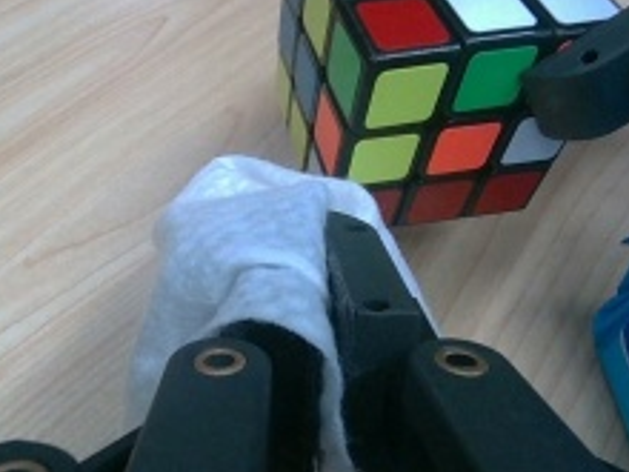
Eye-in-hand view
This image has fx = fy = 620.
Question: i need the depth for the spot at (353, 316)
In inches, please. Just the number.
Answer: 3.0

Question: i need the depth for the spot at (501, 210)
In inches, please. Just the number.
Answer: 6.5

Question: i need the depth for the spot at (573, 127)
In inches, please. Just the number.
Answer: 5.3

Question: i need the depth for the spot at (464, 213)
In inches, please. Just the number.
Answer: 6.3

Question: i need the depth for the spot at (481, 436)
In inches, please. Just the number.
Answer: 2.3

